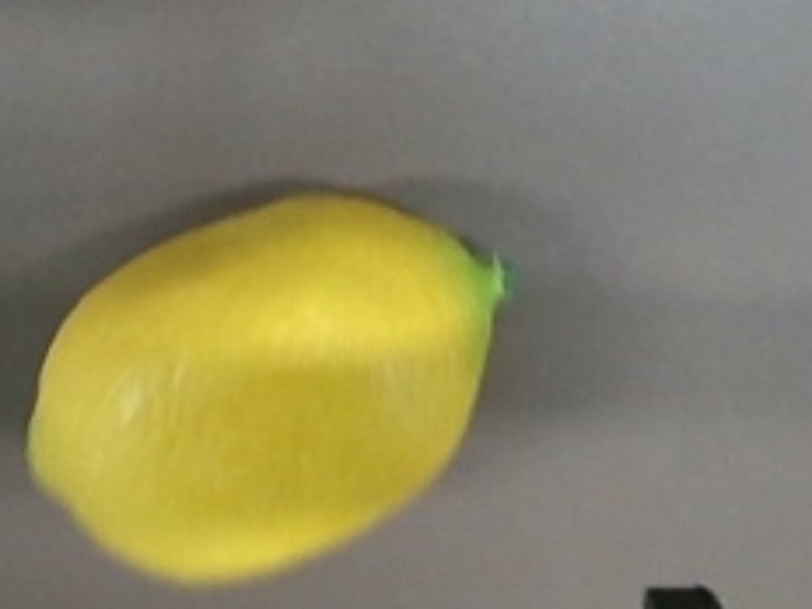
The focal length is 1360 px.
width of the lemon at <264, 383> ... 64 millimeters.
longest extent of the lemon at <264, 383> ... 98 millimeters.
